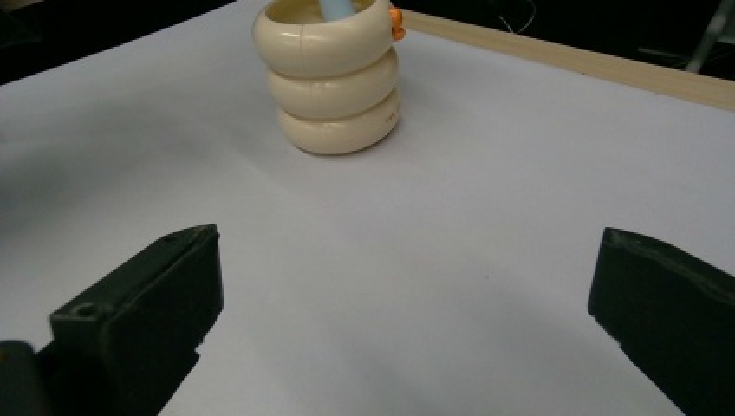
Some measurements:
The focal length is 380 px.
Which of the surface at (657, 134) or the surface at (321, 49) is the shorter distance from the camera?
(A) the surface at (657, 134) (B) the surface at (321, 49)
(B)
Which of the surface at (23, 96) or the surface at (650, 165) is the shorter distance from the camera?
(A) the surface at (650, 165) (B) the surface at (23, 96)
(A)
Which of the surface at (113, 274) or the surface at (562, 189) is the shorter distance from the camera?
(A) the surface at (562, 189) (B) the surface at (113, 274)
(B)
